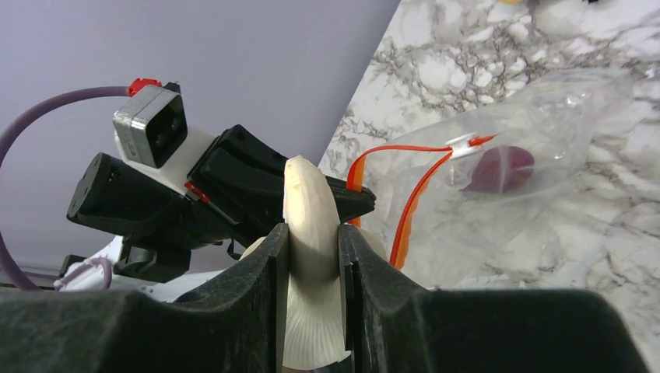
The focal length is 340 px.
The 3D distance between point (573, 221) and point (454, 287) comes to 14.6 centimetres.
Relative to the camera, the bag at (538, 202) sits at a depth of 34.4 centimetres.
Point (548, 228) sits 33.0 centimetres from the camera.
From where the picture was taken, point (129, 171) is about 26.8 centimetres away.
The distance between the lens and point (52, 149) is 57.6 centimetres.
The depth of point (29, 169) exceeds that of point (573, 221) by 26.5 centimetres.
